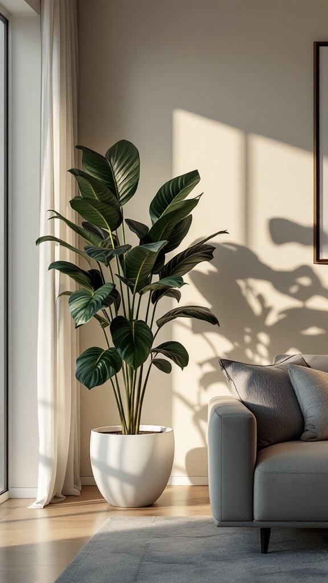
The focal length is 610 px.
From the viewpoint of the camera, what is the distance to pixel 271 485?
7.76 ft

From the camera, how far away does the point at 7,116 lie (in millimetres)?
3477

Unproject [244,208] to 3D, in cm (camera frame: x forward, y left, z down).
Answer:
(374, -50, -51)

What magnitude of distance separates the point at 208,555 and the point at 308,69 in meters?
2.84

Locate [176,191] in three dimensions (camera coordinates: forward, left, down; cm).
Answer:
(317, -6, -52)

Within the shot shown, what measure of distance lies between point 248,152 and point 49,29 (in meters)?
1.35

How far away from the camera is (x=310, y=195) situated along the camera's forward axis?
3.73 metres

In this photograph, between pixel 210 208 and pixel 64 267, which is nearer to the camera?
pixel 64 267

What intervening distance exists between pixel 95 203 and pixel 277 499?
1612mm

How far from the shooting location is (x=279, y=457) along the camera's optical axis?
2426mm

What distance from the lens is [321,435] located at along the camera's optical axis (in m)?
2.72

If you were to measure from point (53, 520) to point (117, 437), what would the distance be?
50 cm

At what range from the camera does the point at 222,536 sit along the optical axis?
2.67 m

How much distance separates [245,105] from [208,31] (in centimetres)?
52

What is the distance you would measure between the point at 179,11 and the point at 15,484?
9.83 ft

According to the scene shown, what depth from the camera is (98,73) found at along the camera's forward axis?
150 inches

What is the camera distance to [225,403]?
2.61m

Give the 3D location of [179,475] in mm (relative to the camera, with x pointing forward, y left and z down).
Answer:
(3701, -95, 1123)

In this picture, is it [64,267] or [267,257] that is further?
[267,257]

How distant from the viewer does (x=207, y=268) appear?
12.3ft
